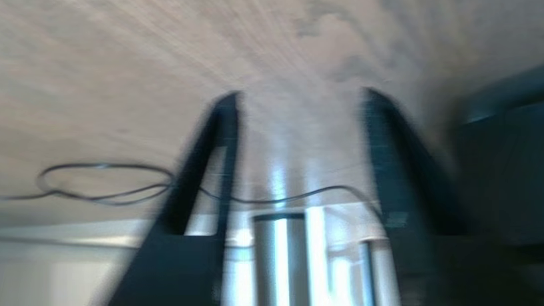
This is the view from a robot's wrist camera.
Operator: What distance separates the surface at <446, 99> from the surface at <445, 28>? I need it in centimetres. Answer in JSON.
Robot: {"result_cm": 15.0}
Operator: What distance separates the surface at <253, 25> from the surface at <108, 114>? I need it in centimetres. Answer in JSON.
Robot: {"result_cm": 23.9}
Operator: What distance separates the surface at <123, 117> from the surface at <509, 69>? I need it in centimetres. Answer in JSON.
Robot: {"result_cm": 40.4}
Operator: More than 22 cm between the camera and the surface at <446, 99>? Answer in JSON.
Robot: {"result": true}
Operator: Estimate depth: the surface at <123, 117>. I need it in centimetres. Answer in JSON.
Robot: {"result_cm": 49.1}
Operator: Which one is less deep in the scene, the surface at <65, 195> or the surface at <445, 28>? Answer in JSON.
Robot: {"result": "surface at <445, 28>"}
